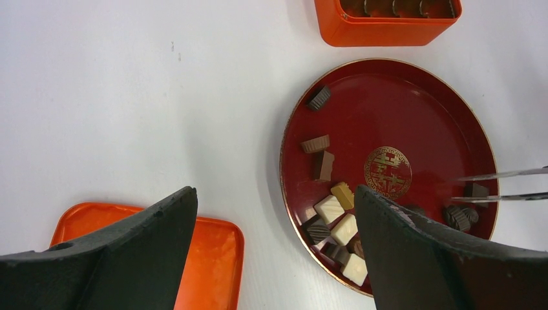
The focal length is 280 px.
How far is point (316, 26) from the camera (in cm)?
38.7
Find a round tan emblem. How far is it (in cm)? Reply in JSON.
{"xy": [387, 167], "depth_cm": 36.5}
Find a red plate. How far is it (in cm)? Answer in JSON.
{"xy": [394, 117], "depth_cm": 38.3}
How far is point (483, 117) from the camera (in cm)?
42.1
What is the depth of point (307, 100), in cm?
34.6
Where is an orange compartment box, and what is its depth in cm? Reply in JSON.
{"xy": [347, 30], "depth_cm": 35.5}
